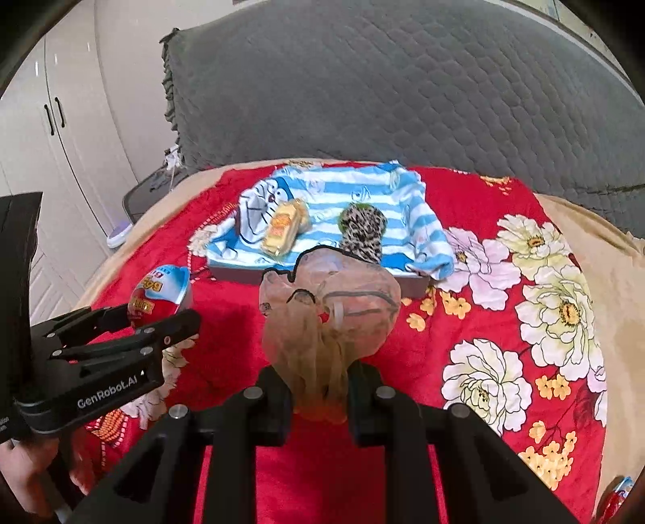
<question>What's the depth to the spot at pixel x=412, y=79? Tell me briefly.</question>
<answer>17.0 inches.</answer>
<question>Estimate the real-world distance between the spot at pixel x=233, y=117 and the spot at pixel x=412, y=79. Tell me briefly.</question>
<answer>approx 20.9 inches</answer>
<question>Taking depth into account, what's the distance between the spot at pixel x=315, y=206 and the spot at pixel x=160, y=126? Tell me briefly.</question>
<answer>Around 48.6 inches.</answer>
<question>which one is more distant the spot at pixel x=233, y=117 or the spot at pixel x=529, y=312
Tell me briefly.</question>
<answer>The spot at pixel x=233, y=117 is further away.</answer>
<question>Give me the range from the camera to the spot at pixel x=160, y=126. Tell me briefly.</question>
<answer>37.3 inches, roughly.</answer>
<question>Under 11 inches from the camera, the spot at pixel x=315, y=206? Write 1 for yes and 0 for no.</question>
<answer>0</answer>
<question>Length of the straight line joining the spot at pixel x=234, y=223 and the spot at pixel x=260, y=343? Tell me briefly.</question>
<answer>That's roughly 8.1 inches.</answer>
